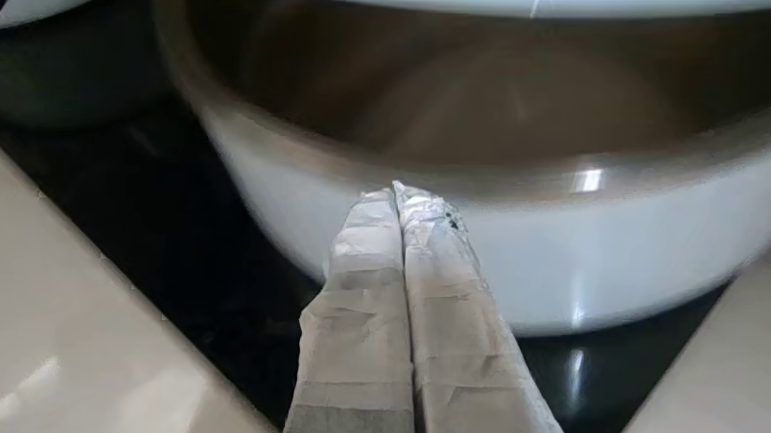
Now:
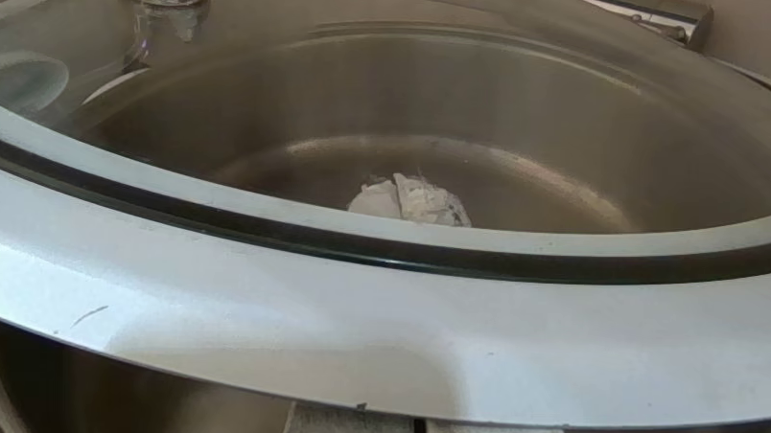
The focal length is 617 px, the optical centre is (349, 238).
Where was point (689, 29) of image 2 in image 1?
out of view
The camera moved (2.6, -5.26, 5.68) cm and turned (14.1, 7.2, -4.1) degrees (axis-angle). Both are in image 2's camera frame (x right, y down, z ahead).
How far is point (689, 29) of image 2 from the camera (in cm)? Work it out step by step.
Match in image 1: out of view, so can't triangulate
Depth by eye ~ 30.4 cm
